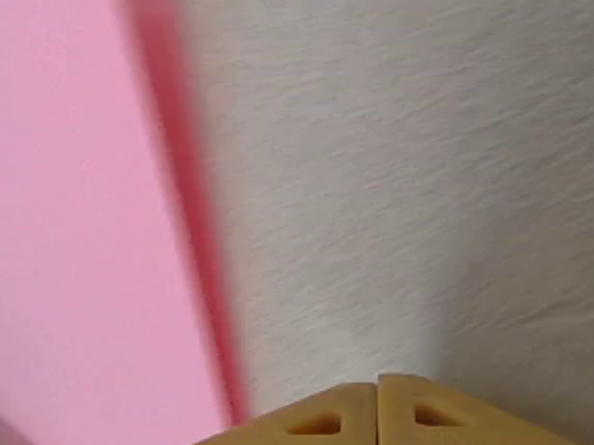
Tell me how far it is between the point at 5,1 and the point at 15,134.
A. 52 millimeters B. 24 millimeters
B
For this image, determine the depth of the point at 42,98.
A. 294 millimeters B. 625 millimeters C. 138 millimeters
C
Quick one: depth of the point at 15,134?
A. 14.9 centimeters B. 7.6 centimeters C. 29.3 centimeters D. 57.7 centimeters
A
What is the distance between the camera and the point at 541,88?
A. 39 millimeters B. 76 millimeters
B
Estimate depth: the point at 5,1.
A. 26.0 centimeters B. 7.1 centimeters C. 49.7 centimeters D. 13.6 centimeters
D
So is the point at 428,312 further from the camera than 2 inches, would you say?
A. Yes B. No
A
